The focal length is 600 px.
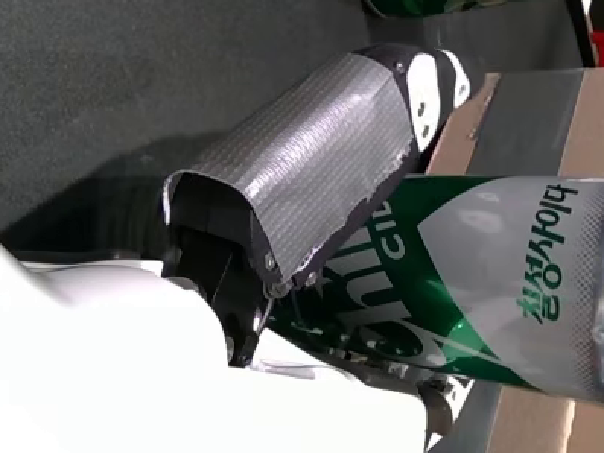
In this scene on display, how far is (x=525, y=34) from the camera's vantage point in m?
0.412

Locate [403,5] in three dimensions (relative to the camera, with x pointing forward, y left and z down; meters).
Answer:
(0.254, -0.045, -0.097)

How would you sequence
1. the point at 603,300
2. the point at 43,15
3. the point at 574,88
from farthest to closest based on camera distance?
the point at 574,88
the point at 43,15
the point at 603,300

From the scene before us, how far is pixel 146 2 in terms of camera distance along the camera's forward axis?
6.94 inches

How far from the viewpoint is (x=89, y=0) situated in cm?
16.3

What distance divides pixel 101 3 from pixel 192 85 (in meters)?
0.037

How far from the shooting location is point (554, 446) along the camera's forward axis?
20.2 centimetres

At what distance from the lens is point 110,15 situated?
168 mm

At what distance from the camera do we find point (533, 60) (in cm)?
42.7

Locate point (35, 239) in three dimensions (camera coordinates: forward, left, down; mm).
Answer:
(157, 67, 3)

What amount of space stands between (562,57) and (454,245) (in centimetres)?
42.6

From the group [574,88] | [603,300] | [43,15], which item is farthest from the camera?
[574,88]

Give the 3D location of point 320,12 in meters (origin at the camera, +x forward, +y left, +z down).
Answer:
(0.236, -0.007, -0.086)

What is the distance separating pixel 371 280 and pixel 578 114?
192mm

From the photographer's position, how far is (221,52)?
0.199 m

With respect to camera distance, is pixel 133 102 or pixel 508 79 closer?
pixel 133 102

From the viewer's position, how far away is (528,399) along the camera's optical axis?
0.703 feet

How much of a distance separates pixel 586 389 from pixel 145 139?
0.134 meters

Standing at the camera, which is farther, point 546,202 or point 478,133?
point 478,133

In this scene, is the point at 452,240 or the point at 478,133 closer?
the point at 452,240

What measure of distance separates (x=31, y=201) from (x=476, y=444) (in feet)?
0.542

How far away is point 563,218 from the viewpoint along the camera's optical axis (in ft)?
0.392

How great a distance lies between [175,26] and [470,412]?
0.554 feet
